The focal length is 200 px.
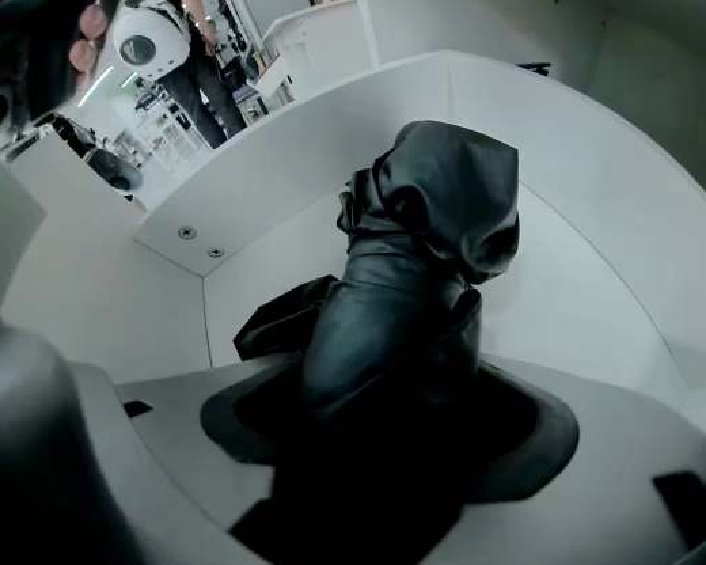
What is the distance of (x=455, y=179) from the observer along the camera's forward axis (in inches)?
3.45

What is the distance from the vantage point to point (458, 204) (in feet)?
0.29

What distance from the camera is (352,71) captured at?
1.458ft

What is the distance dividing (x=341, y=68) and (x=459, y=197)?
0.72 meters

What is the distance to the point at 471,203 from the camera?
8.7 cm

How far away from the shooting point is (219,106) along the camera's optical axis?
3.000 feet

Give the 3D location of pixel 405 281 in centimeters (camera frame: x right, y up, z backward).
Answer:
(2.4, 0.0, -9.3)

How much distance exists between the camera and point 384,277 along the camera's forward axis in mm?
95

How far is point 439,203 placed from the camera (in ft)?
0.29

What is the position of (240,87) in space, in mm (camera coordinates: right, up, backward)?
(-1105, 1693, -1300)

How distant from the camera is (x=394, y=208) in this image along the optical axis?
0.10 meters

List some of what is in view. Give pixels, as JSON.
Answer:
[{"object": "drawer", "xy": [602, 251]}]
